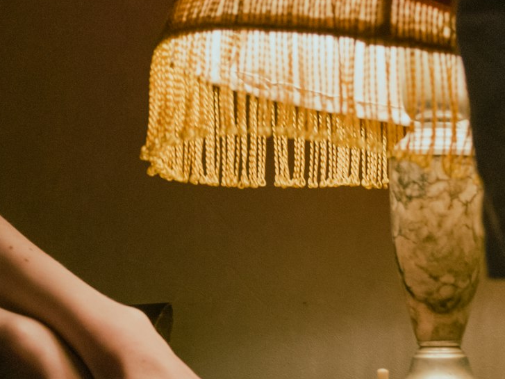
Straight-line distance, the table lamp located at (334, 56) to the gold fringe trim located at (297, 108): 0.07 m.
